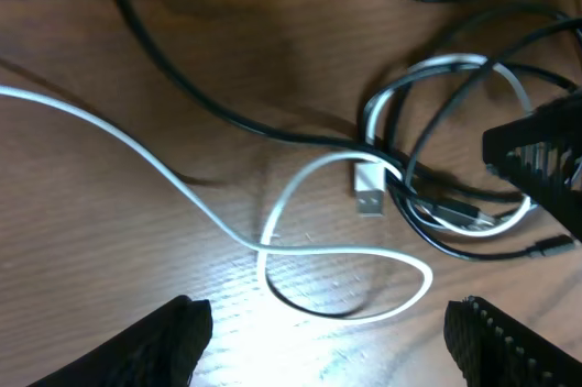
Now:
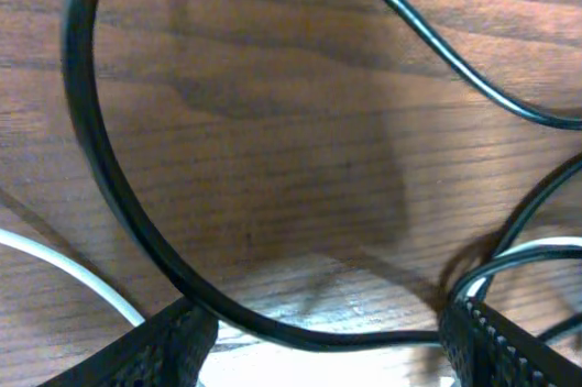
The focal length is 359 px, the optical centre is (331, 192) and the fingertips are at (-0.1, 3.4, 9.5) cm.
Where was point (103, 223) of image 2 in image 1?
[118, 97]
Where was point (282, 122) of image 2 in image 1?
[236, 20]
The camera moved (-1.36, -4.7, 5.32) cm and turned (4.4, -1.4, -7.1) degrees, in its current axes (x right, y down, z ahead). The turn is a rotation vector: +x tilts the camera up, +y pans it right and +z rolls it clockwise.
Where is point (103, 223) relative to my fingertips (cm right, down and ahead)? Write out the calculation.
Same point in image 1: (118, 97)
Lens distortion: small
Without the rotation = (118, 97) rotated by (-4.4, 1.4, 7.1) degrees = (145, 103)
Disparity in y = 103 - 223 = -120 px
Pixels from centre = 103 - 192 = -89 px
Depth = (focal length * move down - pixels from centre * move ahead) / disparity = (359 * (-4.7) - (-89) * 5.32) / (-120) = (-1687.3 - (-473.48)) / (-120) = -1213.82 / (-120) = 10.1 cm
Right of the camera = (x - centre x) * depth / focal length = (103 - 331) * 10.1 / 359 = -6.4 cm
Down from the camera = (y - centre y) * depth / focal length = (223 - 192) * 10.1 / 359 = 0.9 cm
From the fingertips = (right, down, depth) - fingertips = (-6.4, 0.9, 10.1) - (-0.1, 3.4, 9.5) = (-6.3, -2.5, 0.6) cm
Between the fingers? no
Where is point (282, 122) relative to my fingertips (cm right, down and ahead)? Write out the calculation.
Same point in image 1: (236, 20)
Lens distortion: small
Without the rotation = (236, 20) rotated by (-4.4, 1.4, 7.1) degrees = (268, 44)
Disparity in y = 44 - 122 = -78 px
Pixels from centre = 44 - 192 = -148 px
Depth = (focal length * move down - pixels from centre * move ahead) / disparity = (359 * (-4.7) - (-148) * 5.32) / (-78) = (-1687.3 - (-787.36)) / (-78) = -899.94 / (-78) = 11.5 cm
Right of the camera = (x - centre x) * depth / focal length = (282 - 331) * 11.5 / 359 = -1.6 cm
Down from the camera = (y - centre y) * depth / focal length = (122 - 192) * 11.5 / 359 = -2.2 cm
From the fingertips = (right, down, depth) - fingertips = (-1.6, -2.2, 11.5) - (-0.1, 3.4, 9.5) = (-1.5, -5.6, 2.0) cm
Between the fingers? no
